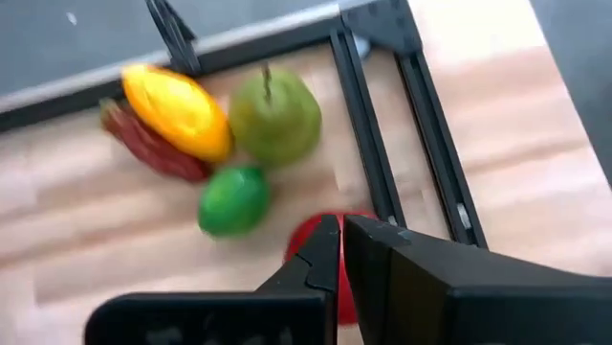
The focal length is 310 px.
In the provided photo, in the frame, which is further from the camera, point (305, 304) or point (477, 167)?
point (477, 167)

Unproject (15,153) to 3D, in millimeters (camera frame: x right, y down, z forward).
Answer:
(-312, -19, 322)

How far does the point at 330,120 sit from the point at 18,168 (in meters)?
0.327

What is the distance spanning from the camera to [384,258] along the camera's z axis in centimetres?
6.7

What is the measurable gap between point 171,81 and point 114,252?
0.169 metres

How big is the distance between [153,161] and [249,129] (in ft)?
0.355

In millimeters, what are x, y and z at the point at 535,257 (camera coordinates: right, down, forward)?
(181, 69, 248)

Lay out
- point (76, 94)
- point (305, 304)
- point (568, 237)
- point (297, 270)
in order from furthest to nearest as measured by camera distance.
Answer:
point (76, 94), point (568, 237), point (297, 270), point (305, 304)

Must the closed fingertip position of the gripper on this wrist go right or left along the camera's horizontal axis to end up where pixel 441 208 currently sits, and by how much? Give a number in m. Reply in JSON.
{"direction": "right", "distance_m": 0.100}

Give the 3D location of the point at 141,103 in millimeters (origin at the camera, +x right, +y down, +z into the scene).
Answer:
(-144, -58, 260)

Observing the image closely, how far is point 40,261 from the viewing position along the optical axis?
0.296 m

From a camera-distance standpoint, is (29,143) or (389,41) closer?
(389,41)

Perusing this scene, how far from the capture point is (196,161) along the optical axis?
0.277 metres

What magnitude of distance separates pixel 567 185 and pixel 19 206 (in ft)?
1.681

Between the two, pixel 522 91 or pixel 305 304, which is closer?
pixel 305 304

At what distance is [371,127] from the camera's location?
26.6 cm

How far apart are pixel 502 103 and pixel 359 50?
134mm

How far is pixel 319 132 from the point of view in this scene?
0.947 feet

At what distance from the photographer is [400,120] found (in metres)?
0.280

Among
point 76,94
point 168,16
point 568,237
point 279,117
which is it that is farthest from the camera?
point 76,94

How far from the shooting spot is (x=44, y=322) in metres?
0.284

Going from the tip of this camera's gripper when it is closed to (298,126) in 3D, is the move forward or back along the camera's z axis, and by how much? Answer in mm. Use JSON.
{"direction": "forward", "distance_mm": 124}

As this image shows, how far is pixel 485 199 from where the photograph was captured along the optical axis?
25.9cm

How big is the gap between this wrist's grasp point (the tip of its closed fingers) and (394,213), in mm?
155

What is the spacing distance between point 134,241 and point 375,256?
287mm

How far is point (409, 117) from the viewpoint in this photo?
0.917 feet

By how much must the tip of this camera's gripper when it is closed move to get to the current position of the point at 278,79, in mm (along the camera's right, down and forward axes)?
(-35, -86, 114)
